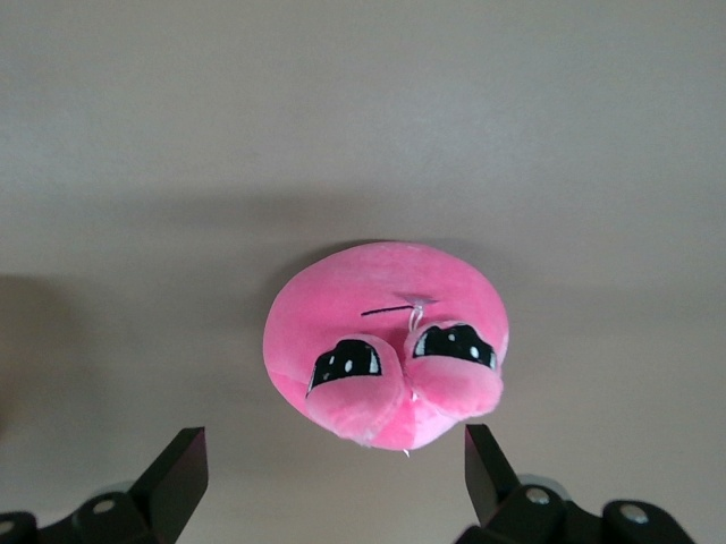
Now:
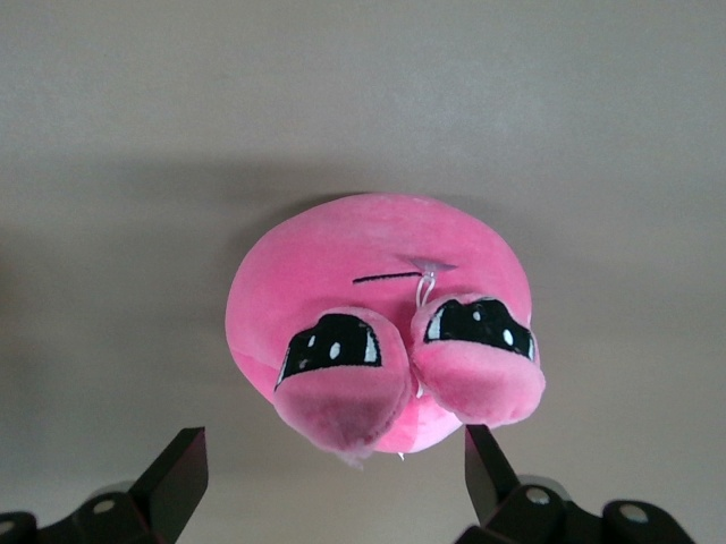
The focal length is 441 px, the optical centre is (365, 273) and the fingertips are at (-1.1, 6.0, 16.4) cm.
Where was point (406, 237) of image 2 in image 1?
[401, 278]
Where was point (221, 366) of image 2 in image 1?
[259, 386]
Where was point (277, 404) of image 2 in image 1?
[307, 407]
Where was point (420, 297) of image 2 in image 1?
[411, 324]
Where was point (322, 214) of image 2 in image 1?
[336, 262]
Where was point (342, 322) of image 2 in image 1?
[353, 345]
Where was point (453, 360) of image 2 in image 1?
[433, 370]
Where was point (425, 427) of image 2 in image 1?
[421, 425]
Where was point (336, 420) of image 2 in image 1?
[350, 415]
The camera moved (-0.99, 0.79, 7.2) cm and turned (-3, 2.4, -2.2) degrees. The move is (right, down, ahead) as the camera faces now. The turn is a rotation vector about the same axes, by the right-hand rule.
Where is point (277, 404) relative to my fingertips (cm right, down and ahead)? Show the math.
Same point in image 1: (307, 407)
Lens distortion: small
Corrected for the turn = (307, 407) rotated by (3, -2.4, 2.2) degrees = (284, 380)
Parallax in y = 380 - 404 = -24 px
Pixels from centre = 380 - 273 = 107 px
Depth = (focal length * move down - pixels from centre * move ahead) / parallax = (441 * 0.79 - 107 * 7.2) / (-24) = (348.39 - 770.4) / (-24) = -422.01 / (-24) = 17.6 cm
Right of the camera = (x - centre x) * depth / focal length = (277 - 365) * 17.6 / 441 = -3.5 cm
Down from the camera = (y - centre y) * depth / focal length = (404 - 273) * 17.6 / 441 = 5.2 cm
From the fingertips = (right, down, depth) - fingertips = (-3.5, 5.2, 17.6) - (-1.1, 6.0, 16.4) = (-2.4, -0.8, 1.2) cm
If I closed now, would that point be between the fingertips? maybe
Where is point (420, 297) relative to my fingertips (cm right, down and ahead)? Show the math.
Same point in image 1: (411, 324)
Lens distortion: small
Corrected for the turn = (411, 324) rotated by (3, -2.4, 2.2) degrees = (391, 302)
Parallax in x = 391 - 420 = -29 px
Pixels from centre = 391 - 365 = 26 px
Depth = (focal length * move right - pixels from centre * move ahead) / parallax = (441 * (-0.99) - 26 * 7.2) / (-29) = (-436.59 - 187.2) / (-29) = -623.79 / (-29) = 21.5 cm
Right of the camera = (x - centre x) * depth / focal length = (420 - 365) * 21.5 / 441 = 2.7 cm
Down from the camera = (y - centre y) * depth / focal length = (297 - 273) * 21.5 / 441 = 1.2 cm
From the fingertips = (right, down, depth) - fingertips = (2.7, 1.2, 21.5) - (-1.1, 6.0, 16.4) = (3.8, -4.8, 5.1) cm
If I closed now, would that point be between the fingertips? no
